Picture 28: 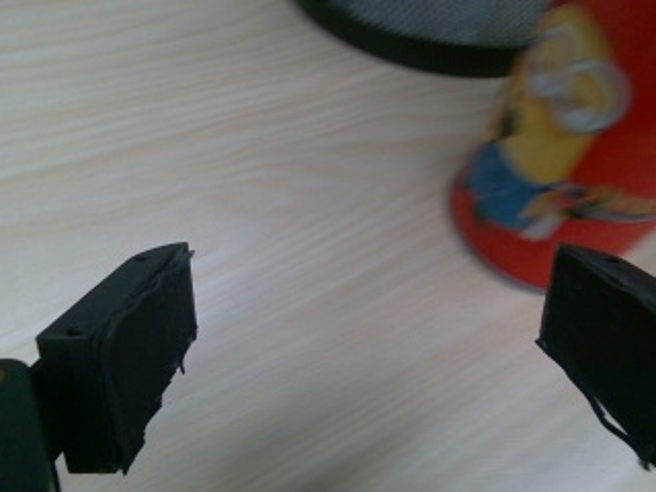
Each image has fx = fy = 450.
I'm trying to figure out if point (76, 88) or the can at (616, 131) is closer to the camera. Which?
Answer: the can at (616, 131)
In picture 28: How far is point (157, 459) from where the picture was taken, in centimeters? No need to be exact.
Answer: 12 centimeters
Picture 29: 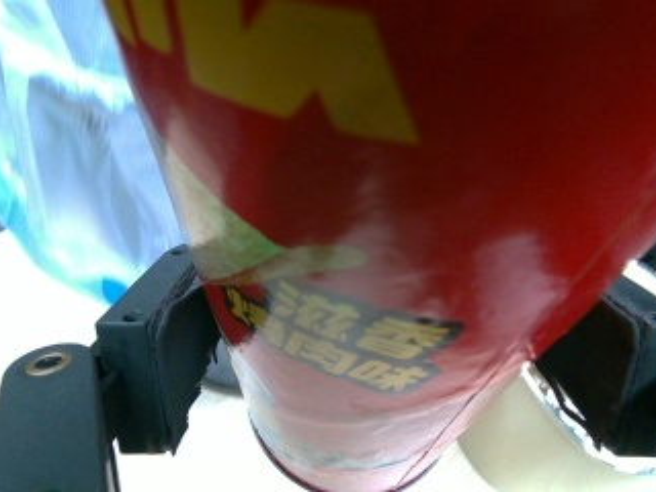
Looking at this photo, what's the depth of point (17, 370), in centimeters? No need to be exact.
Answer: 6 centimeters
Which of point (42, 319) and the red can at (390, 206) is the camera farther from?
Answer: point (42, 319)
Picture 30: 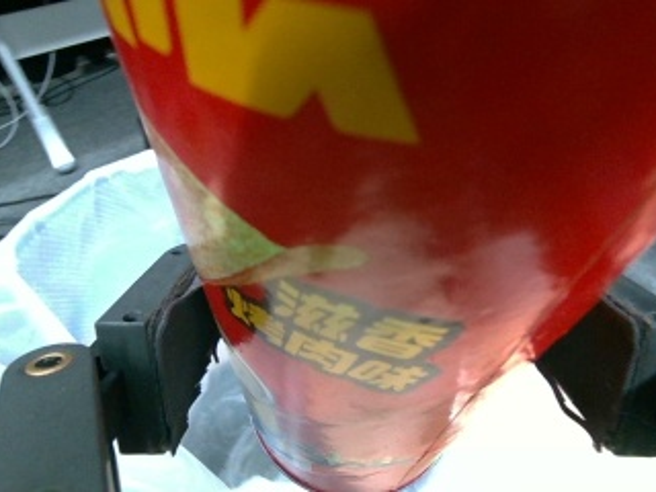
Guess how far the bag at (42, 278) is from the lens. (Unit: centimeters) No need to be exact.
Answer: 23 centimeters
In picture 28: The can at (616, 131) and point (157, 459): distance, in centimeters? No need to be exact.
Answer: 15 centimeters
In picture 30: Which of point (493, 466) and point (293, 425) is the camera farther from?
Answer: point (493, 466)
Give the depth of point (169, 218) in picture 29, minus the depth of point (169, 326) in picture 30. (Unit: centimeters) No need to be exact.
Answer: 12 centimeters
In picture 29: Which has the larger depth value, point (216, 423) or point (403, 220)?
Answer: point (216, 423)
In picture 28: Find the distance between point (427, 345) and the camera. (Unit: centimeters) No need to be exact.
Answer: 15 centimeters
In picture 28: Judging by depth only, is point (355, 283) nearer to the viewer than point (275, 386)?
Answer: no
